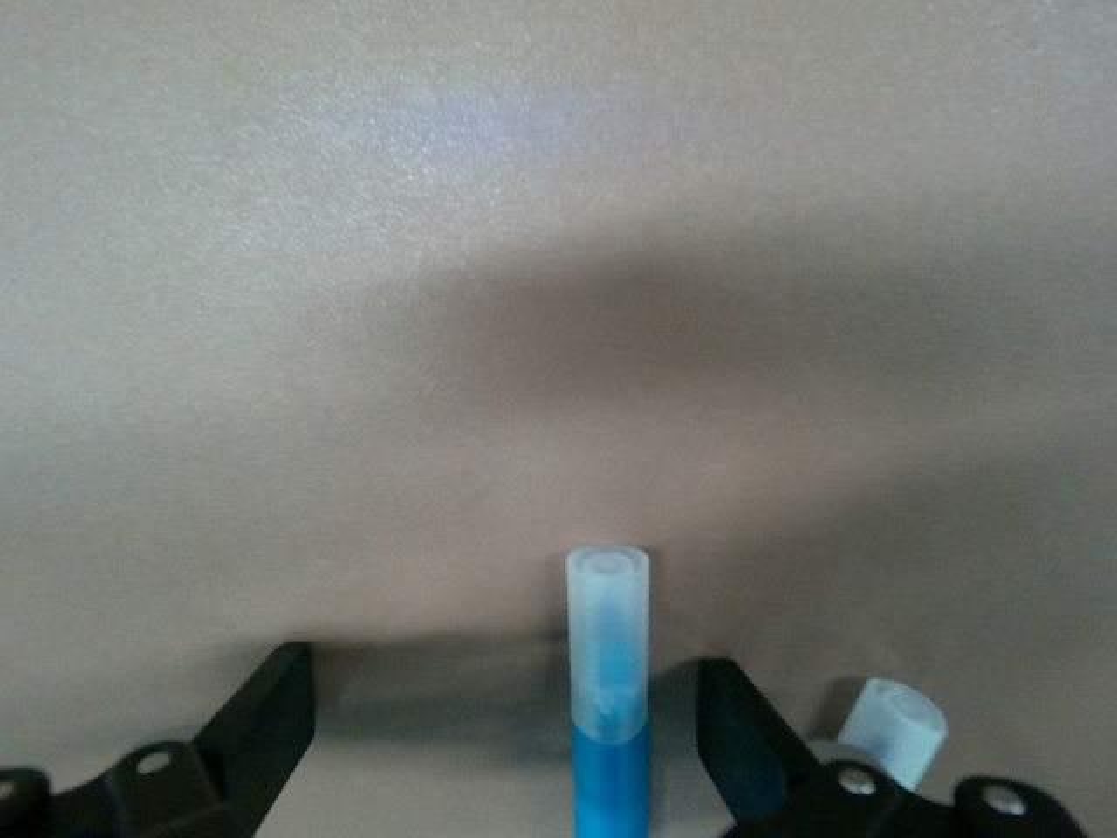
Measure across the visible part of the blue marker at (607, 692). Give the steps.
Actual span ≈ 1.4 cm
Edge pixels: (573, 692), (646, 692)
Span in the image = 646 - 573 = 73 px
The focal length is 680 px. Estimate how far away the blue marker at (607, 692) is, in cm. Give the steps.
Distance from the camera = focal length × actual span / span in the image = 680 × 1.4 / 73 = 13.0 cm
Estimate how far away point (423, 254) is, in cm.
12.1
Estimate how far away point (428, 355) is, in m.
0.126
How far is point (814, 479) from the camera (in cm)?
12.7
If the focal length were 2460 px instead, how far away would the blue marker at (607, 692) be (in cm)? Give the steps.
Distance from the camera = focal length × actual span / span in the image = 2460 × 1.4 / 73 = 47.2 cm
